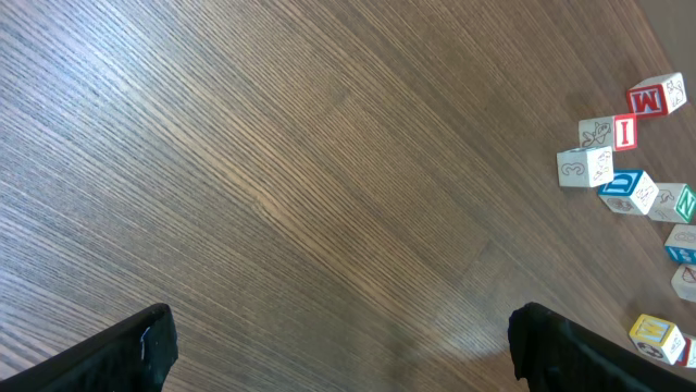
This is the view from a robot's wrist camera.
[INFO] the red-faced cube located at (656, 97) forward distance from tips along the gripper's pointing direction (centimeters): 26.0
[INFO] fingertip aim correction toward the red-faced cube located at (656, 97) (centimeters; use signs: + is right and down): (28.2, -1.3)
